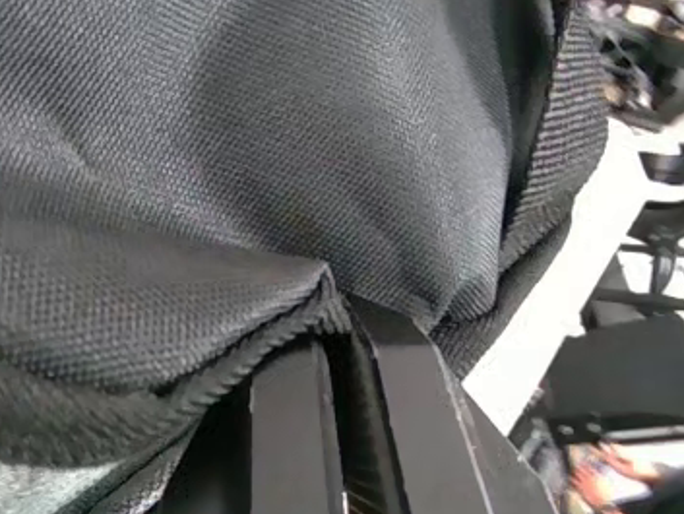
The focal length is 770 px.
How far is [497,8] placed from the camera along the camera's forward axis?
13.5 cm

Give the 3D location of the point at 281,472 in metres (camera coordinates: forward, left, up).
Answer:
(0.064, 0.005, -0.018)

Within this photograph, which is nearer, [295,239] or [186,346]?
[186,346]

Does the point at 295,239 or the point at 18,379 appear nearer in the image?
the point at 18,379

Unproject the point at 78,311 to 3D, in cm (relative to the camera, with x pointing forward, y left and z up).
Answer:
(6.6, 2.3, -0.5)

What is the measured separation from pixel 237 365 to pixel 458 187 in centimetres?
5.5

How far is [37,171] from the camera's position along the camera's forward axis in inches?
3.06

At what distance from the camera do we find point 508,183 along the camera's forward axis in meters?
0.13

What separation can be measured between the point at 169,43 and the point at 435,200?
4.3 cm

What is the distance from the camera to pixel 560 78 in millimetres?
135

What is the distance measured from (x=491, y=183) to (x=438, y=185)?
15 mm

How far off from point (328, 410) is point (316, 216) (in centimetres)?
3.9

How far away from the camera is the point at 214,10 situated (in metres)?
0.10

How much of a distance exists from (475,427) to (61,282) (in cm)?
4.0

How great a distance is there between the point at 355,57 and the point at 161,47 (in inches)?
1.10

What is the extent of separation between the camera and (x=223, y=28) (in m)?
0.10

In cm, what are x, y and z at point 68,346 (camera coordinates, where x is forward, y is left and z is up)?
(6.4, 2.4, -0.8)

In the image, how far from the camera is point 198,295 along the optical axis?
2.88 inches

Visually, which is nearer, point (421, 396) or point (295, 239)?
point (421, 396)

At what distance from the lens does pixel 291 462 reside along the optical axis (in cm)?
6.5

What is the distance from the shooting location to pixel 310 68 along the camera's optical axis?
0.10m
